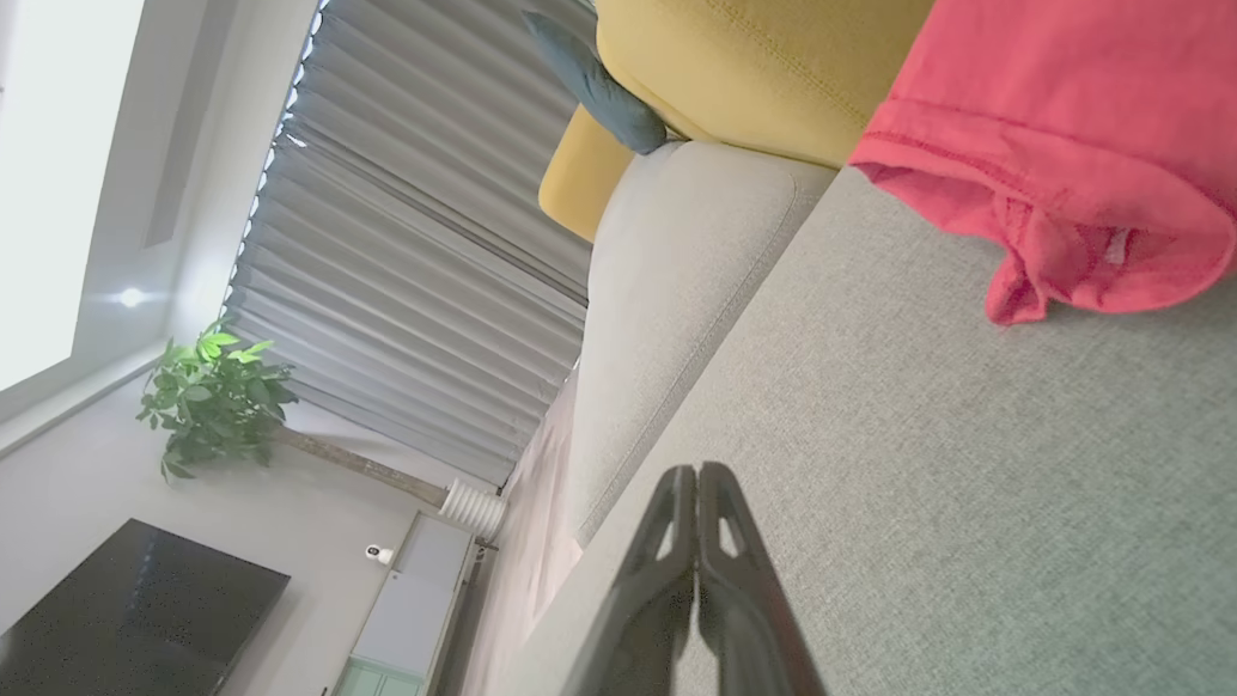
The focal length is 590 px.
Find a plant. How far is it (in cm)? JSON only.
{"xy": [205, 395], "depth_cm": 293.8}
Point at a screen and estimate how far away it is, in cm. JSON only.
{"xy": [92, 664], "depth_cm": 204.3}
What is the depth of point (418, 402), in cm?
407.9
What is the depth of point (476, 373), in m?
4.016
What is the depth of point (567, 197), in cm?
274.3
